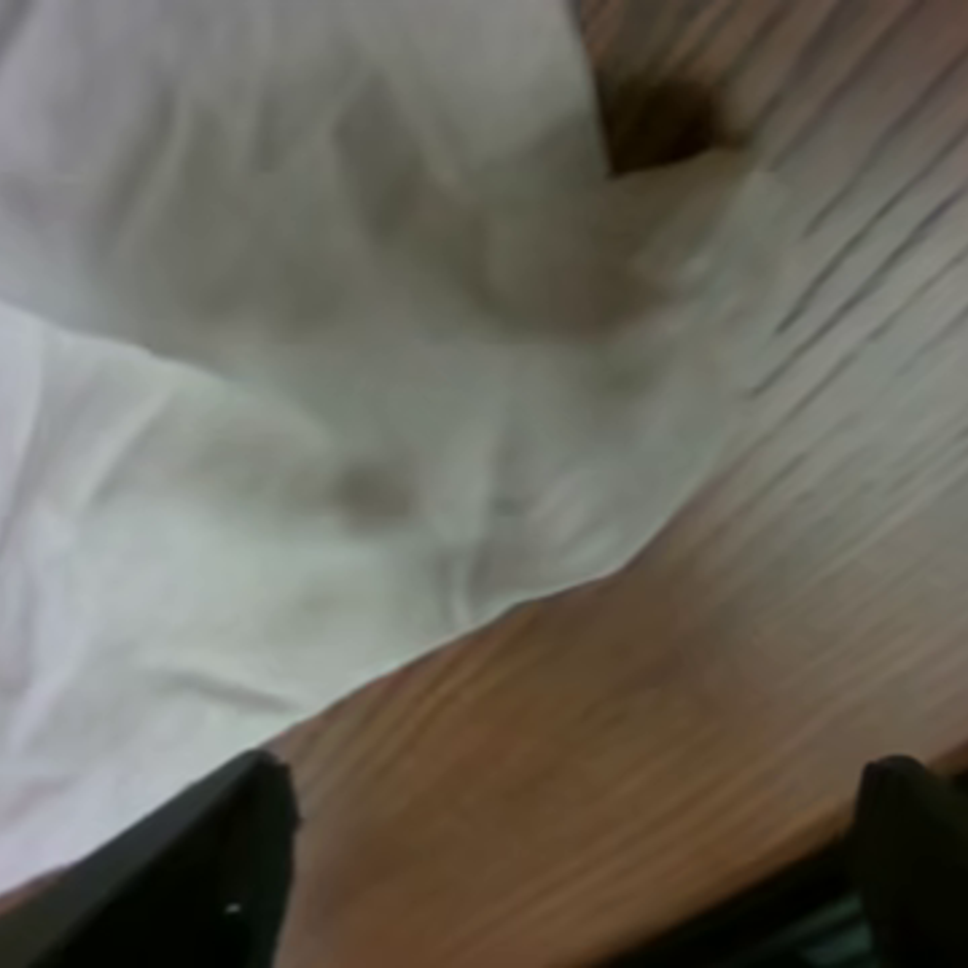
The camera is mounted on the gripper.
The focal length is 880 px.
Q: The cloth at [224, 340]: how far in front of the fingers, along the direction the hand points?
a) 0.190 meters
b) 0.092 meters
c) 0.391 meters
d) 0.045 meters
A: b
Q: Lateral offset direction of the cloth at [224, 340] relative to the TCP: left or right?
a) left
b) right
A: a
